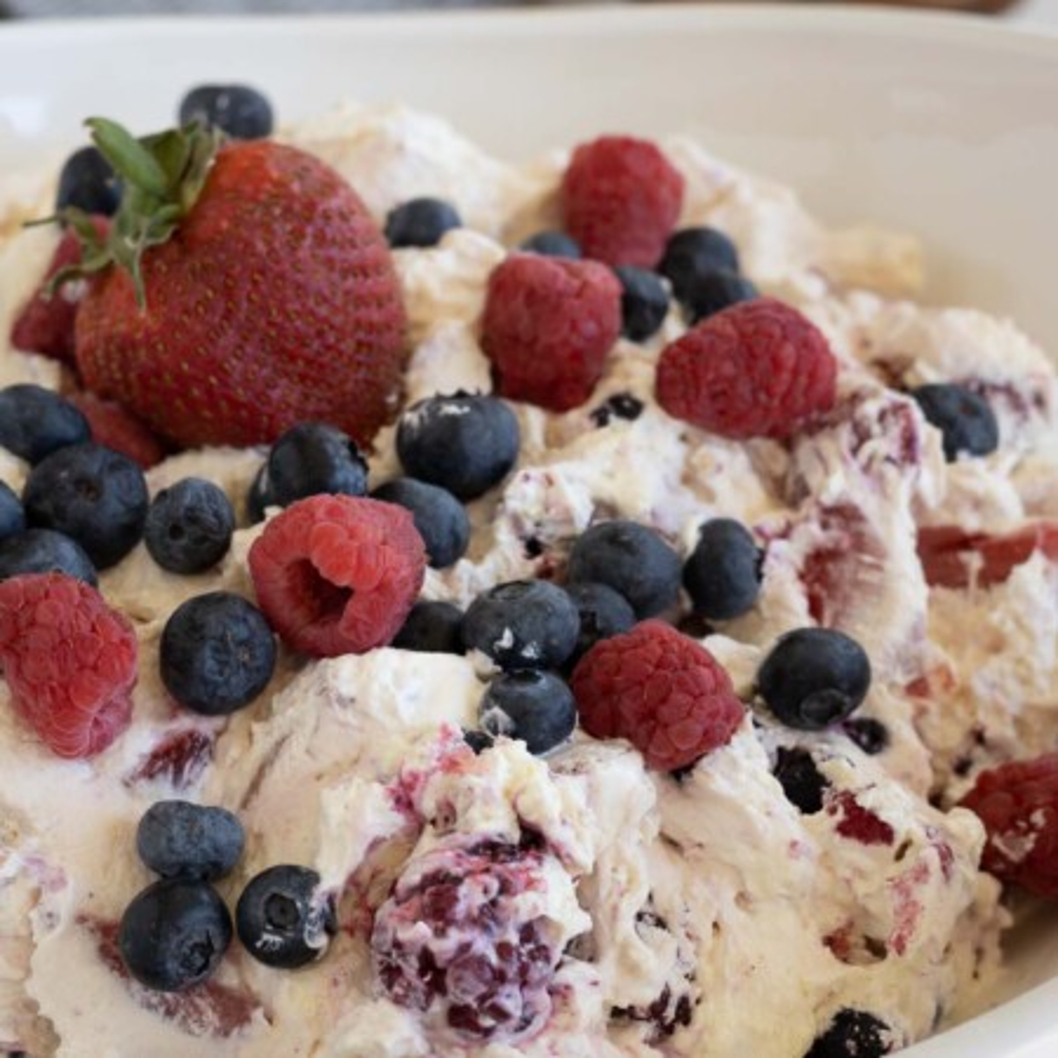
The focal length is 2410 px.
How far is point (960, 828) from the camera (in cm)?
28.0
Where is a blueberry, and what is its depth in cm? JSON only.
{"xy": [90, 499], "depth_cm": 28.3}
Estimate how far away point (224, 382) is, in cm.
29.5
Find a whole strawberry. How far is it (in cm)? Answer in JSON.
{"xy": [238, 292], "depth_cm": 29.2}
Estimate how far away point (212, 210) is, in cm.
29.4
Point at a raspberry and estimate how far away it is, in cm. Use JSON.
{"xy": [337, 574], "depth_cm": 26.0}
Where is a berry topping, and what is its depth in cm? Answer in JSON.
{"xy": [469, 941], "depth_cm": 24.7}
